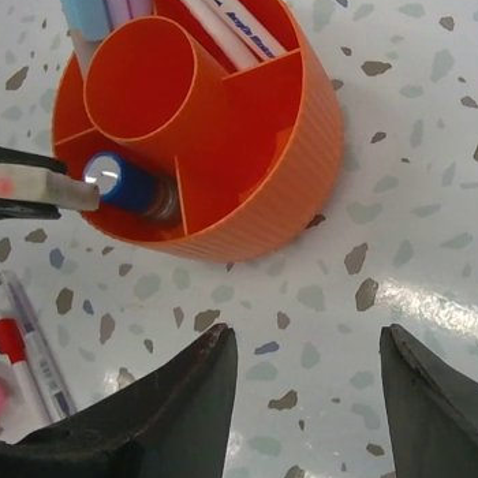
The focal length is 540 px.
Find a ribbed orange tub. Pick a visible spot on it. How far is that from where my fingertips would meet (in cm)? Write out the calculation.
Where the fingertips would meet: pixel (306, 336), depth ≈ 14.9 cm
Ribbed orange tub: pixel (250, 139), depth ≈ 29.7 cm
Forward = object depth - fingertip depth = 29.7 - 14.9 = 14.8 cm
Right of the fingertips ≈ -3.2 cm
Down from the fingertips ≈ -9.1 cm
Straight-line distance = √(forward² + right² + down²) = √(14.8² + (-3.2)² + (-9.1)²) = 17.7 cm
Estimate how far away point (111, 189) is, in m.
0.279
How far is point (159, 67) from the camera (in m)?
0.275
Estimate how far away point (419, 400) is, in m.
0.097
